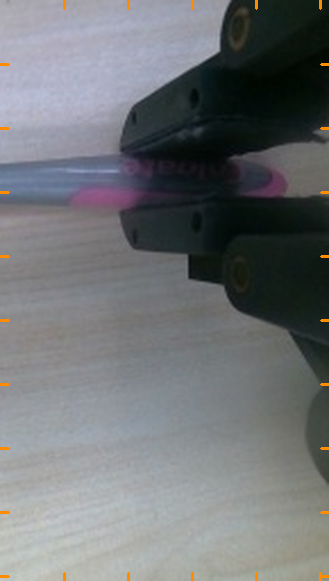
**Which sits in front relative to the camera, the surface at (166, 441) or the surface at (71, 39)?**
The surface at (71, 39).

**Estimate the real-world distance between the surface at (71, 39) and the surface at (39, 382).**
About 0.077 metres.

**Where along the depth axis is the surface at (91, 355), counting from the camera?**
About 0.116 metres.

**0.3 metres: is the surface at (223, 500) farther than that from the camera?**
No.

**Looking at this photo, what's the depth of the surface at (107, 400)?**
About 0.118 metres.

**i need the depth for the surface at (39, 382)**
About 0.114 metres.

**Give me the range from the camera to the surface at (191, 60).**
About 0.108 metres.

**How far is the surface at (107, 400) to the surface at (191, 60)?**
About 0.081 metres.

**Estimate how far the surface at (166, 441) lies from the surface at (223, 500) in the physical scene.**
About 0.021 metres.

